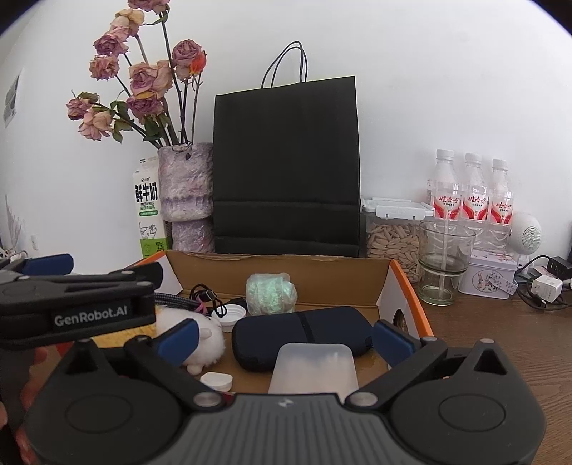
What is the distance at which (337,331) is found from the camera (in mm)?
249

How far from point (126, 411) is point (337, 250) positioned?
1.290 feet

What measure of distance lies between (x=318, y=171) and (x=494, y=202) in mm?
336

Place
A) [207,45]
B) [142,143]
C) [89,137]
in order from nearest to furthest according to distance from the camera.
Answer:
[89,137] → [207,45] → [142,143]

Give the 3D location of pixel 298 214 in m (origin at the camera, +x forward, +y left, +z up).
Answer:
(0.423, -0.018, 0.071)

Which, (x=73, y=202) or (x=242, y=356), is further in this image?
(x=73, y=202)

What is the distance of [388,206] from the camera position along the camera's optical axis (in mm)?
379

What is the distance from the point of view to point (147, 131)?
434 mm

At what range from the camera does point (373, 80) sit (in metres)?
0.407

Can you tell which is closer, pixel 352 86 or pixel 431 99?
pixel 352 86

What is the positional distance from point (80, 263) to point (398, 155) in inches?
45.15

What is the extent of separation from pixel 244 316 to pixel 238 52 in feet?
1.791

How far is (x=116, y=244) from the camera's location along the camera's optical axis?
28.88 inches

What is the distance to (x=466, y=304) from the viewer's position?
1.079ft

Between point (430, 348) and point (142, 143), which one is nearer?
point (430, 348)

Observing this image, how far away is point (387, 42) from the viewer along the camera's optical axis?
36.7 cm

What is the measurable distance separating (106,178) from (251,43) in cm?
58.2

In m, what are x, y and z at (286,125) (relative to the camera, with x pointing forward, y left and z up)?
(0.386, 0.000, 0.212)

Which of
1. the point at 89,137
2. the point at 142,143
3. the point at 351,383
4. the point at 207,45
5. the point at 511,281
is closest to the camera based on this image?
the point at 351,383

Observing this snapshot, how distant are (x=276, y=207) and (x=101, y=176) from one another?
2.136ft

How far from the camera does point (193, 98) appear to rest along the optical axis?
1.611 feet

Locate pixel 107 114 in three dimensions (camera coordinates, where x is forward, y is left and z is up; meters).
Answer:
(0.372, 0.348, 0.279)

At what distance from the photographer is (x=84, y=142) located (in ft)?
2.147
